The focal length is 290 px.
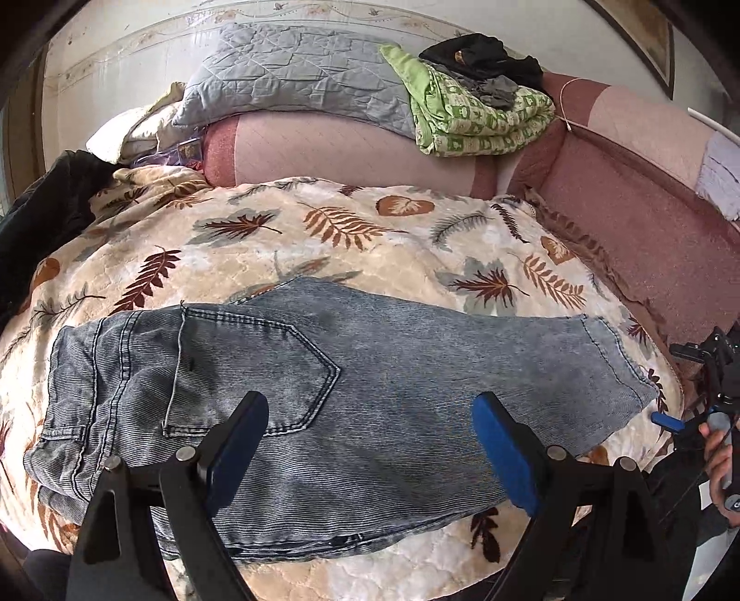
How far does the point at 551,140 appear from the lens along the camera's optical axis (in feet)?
1.981

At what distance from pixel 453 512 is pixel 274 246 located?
14.00 inches

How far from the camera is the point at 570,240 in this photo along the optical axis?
1.961ft

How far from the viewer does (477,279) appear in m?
0.383

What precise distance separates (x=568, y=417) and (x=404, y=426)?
0.564 feet

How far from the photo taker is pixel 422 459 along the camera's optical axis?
0.566ft

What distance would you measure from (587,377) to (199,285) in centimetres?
46.3

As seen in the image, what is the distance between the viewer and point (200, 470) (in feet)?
0.197

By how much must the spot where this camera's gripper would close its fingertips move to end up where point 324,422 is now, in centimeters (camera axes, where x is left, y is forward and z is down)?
(3.0, 5.6, 3.8)

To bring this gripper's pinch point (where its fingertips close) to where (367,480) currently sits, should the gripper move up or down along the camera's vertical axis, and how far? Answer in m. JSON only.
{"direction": "down", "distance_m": 0.061}

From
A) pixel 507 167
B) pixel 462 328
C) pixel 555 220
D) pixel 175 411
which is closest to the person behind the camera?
pixel 175 411

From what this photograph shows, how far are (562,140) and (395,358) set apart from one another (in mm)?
906

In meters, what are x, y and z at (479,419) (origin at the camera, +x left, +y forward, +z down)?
(-0.043, 0.100, 0.039)

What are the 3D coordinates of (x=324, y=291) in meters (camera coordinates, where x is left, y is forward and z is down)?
(0.044, 0.283, -0.027)

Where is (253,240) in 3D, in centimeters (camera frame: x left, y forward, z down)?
(16.3, 36.9, -11.0)

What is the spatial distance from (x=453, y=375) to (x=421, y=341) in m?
0.048

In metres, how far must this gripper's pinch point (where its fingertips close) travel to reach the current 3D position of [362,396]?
0.081

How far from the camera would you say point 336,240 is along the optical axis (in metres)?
0.399

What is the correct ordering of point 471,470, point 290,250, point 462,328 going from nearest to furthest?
point 471,470
point 462,328
point 290,250

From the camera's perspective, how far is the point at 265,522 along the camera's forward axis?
11.0 centimetres

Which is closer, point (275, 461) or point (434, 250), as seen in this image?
point (275, 461)

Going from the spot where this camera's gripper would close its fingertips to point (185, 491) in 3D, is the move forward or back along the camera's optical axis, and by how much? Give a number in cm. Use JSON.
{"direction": "back", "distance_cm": 8.0}

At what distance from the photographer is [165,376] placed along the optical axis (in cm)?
15.7

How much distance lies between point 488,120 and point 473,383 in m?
0.616

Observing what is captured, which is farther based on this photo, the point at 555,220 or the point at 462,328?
the point at 555,220

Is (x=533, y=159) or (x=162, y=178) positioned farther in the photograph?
(x=533, y=159)

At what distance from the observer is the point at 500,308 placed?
0.335 metres
